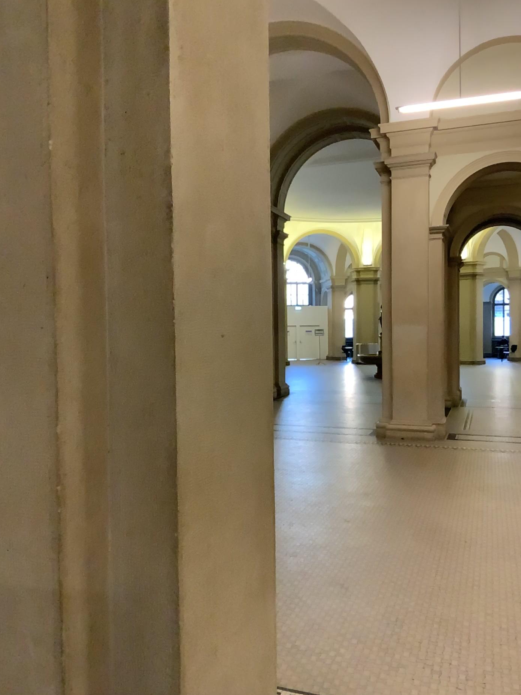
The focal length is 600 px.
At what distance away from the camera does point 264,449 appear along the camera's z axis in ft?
6.25

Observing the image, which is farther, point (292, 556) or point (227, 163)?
point (292, 556)

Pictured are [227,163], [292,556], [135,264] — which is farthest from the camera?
[292,556]

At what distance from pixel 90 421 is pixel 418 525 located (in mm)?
4046

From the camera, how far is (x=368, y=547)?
4425 mm

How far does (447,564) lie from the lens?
13.5 ft

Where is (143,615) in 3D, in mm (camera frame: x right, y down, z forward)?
(-277, 633, 1417)

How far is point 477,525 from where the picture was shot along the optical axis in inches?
189

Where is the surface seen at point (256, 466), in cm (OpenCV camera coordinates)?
(-1, 37, 186)

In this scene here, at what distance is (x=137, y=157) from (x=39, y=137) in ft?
0.72

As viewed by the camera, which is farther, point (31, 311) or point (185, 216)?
point (185, 216)

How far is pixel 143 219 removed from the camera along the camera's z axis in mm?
1374

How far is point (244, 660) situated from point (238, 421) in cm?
69

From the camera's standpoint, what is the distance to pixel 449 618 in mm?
3385

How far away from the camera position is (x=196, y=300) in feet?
4.83

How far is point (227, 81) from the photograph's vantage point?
1.63 m

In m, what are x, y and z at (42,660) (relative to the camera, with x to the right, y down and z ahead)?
(-0.47, 0.67, 1.29)

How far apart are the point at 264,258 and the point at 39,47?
851mm

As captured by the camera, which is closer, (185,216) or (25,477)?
(25,477)

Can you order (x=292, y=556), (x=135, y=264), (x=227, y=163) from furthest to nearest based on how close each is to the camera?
1. (x=292, y=556)
2. (x=227, y=163)
3. (x=135, y=264)

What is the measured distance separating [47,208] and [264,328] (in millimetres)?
805

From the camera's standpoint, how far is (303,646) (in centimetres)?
310

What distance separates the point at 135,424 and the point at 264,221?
0.79 m
